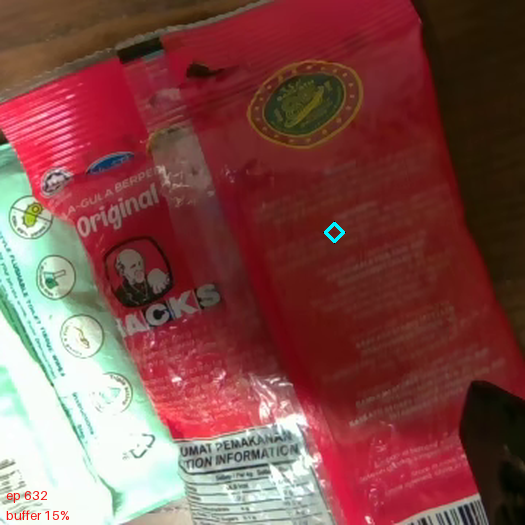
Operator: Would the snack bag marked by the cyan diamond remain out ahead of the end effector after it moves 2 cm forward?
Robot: yep
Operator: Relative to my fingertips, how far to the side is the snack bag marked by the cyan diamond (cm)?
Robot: 3.0 to the right
